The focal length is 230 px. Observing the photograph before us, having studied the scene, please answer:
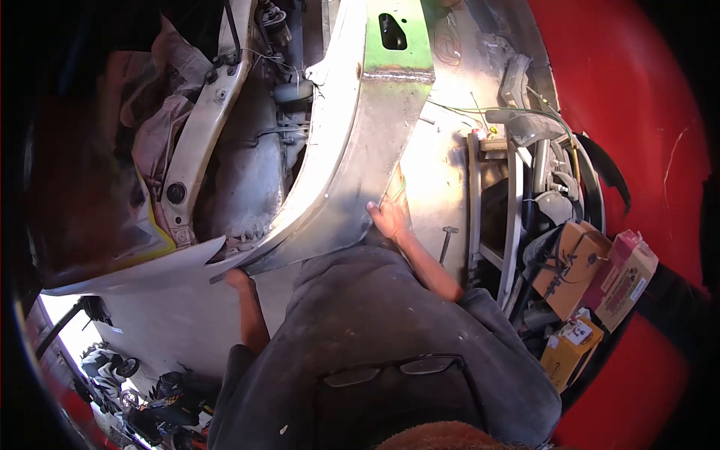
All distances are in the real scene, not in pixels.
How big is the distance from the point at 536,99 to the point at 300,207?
1.972m

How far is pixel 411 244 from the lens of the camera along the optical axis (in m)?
0.577

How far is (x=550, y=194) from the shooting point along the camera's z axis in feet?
2.630

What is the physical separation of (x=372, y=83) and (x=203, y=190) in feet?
1.619

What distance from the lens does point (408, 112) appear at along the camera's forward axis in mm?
528

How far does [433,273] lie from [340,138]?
385 millimetres

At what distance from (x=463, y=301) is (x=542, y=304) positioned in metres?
0.904

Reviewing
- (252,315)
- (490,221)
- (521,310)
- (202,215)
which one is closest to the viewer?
(202,215)

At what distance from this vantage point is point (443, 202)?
154.8 centimetres

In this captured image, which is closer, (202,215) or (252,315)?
(202,215)

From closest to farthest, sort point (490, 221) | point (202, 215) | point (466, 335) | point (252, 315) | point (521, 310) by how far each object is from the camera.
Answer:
point (466, 335)
point (202, 215)
point (252, 315)
point (521, 310)
point (490, 221)

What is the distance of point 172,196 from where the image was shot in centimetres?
26.7

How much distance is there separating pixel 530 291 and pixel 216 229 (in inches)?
56.73

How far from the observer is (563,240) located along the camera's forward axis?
78.3cm

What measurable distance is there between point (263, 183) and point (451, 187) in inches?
51.62

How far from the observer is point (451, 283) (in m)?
0.494

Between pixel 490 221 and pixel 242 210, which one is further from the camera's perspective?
pixel 490 221

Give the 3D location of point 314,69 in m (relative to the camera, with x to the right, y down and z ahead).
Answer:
(-0.109, -0.353, 0.393)

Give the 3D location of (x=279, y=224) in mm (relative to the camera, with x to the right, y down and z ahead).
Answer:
(-200, -22, 507)

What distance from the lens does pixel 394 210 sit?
62.1 cm

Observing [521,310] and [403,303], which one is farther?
[521,310]

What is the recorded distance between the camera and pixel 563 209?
78.9cm

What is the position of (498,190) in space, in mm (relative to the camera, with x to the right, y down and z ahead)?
(1050, -349, 1590)
